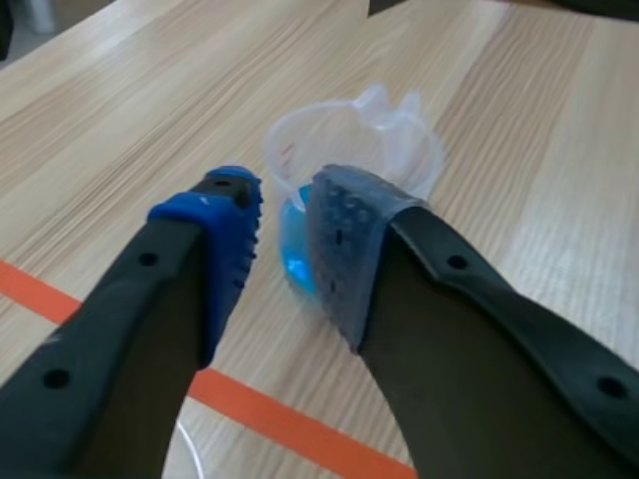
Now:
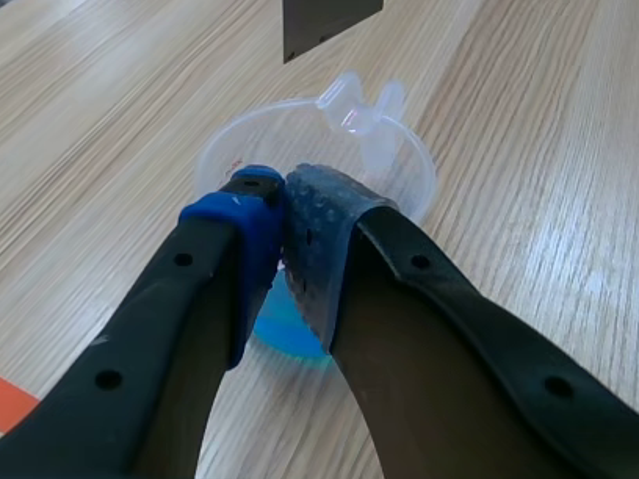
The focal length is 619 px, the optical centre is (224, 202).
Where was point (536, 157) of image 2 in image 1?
[524, 166]
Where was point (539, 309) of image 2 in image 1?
[521, 275]
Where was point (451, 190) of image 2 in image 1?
[454, 187]
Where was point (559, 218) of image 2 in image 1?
[541, 212]
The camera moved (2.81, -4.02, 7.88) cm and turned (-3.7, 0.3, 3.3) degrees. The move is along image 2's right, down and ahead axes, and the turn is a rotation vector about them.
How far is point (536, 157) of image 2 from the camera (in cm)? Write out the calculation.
In image 1: (524, 166)
Lens distortion: small
With the camera's turn undone = (524, 166) rotated by (3.7, -0.3, -3.3) degrees = (518, 109)
Shift in y = 109 − 157 = -48 px
Pixels from centre = 109 − 202 = -93 px
Depth = (focal length × move down − pixels from centre × move ahead) / shift = (619 × (-4.02) − (-93) × 7.88) / (-48) = (-2488.38 − (-732.84)) / (-48) = -1755.54 / (-48) = 36.6 cm
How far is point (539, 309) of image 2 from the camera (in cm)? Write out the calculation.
In image 1: (521, 275)
Lens distortion: small
With the camera's turn undone = (521, 275) rotated by (3.7, -0.3, -3.3) degrees = (518, 218)
Shift in y = 218 − 309 = -91 px
Pixels from centre = 218 − 202 = 16 px
Depth = (focal length × move down − pixels from centre × move ahead) / shift = (619 × (-4.02) − 16 × 7.88) / (-91) = (-2488.38 − 126.08) / (-91) = -2614.46 / (-91) = 28.7 cm
